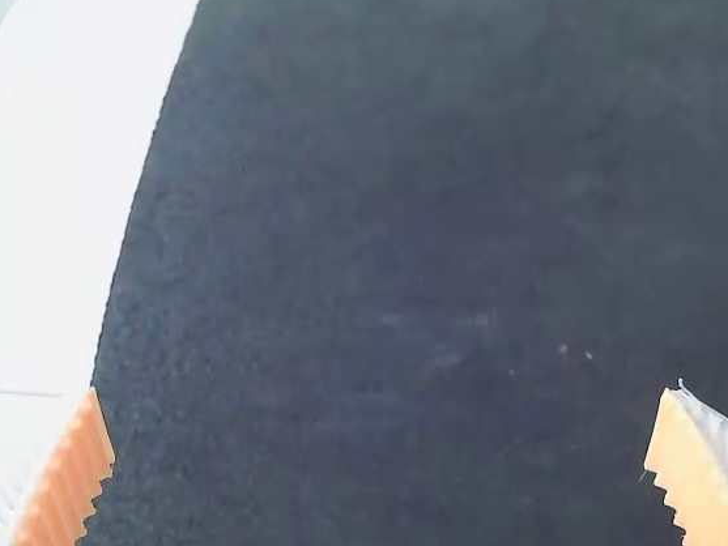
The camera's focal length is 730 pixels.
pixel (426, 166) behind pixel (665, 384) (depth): 4.1 inches
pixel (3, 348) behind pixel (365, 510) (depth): 3.2 inches
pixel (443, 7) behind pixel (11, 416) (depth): 7.4 inches
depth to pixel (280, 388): 16.3 inches
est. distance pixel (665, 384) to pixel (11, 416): 16.8 inches
